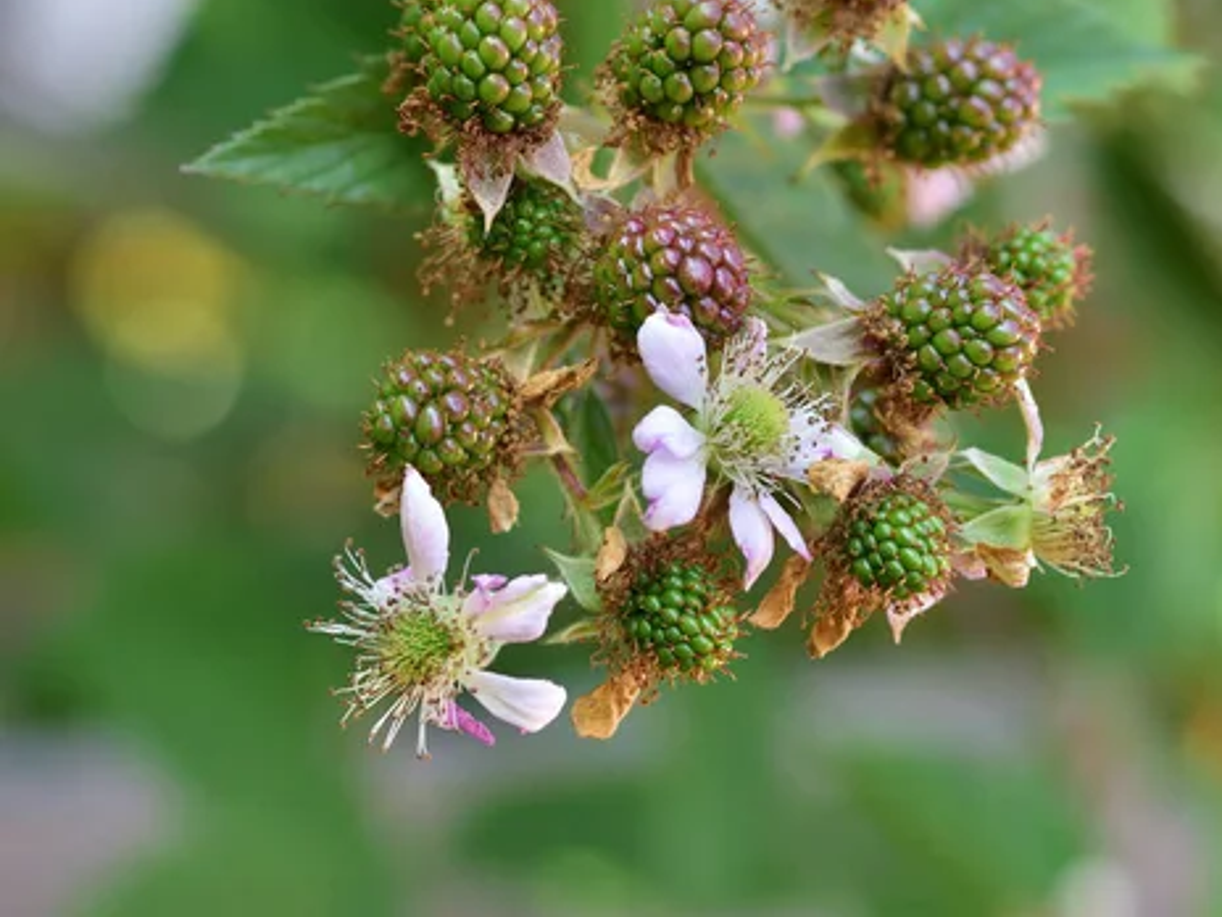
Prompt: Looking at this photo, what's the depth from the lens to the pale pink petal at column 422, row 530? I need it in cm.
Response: ~20 centimeters

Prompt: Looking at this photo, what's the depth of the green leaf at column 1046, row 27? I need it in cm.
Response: ~26 centimeters

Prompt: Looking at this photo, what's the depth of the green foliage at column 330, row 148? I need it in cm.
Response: ~23 centimeters

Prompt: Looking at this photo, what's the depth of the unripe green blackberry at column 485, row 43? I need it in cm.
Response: ~21 centimeters

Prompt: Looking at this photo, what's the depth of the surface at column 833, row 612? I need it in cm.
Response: ~21 centimeters

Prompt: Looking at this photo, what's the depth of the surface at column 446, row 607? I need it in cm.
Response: ~21 centimeters

